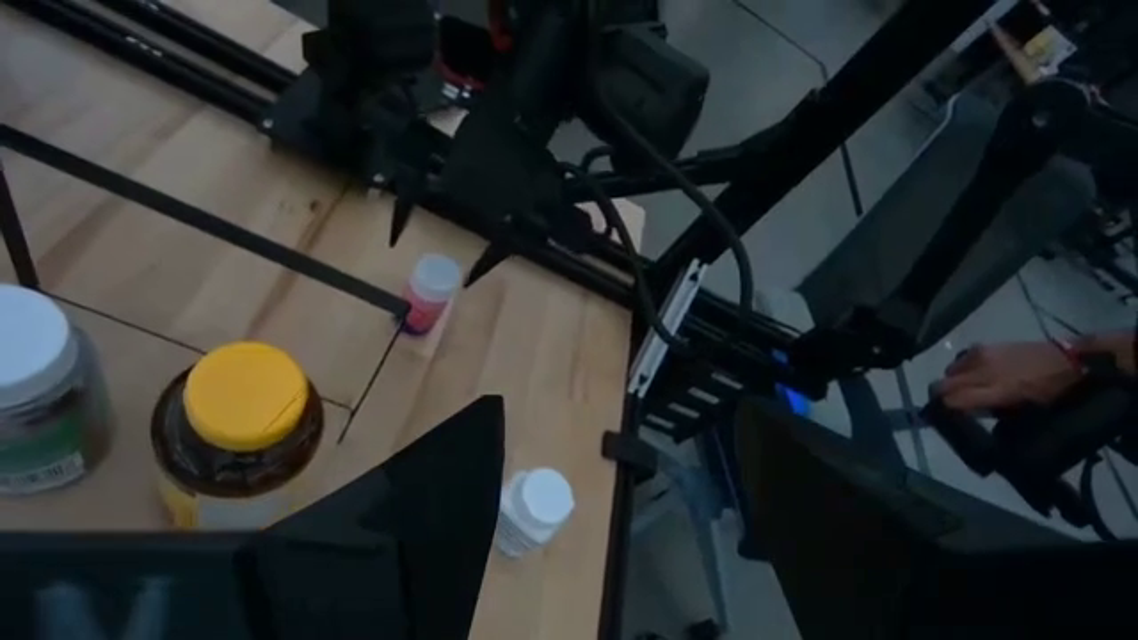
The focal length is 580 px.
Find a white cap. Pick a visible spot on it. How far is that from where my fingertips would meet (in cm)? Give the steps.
Where the fingertips would meet: at (626, 426), depth ≈ 11.0 cm
White cap: at (38, 340), depth ≈ 23.4 cm
Ahead = object depth − fingertip depth = 23.4 − 11.0 = 12.4 cm
Right of the fingertips ≈ -23.0 cm
Down from the fingertips ≈ -1.3 cm
Straight-line distance = √(ahead² + right² + down²) = √(12.4² + (-23.0)² + (-1.3)²) = 26.2 cm
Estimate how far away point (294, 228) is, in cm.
50.7
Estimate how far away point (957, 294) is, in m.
1.06
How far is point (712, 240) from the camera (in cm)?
58.2
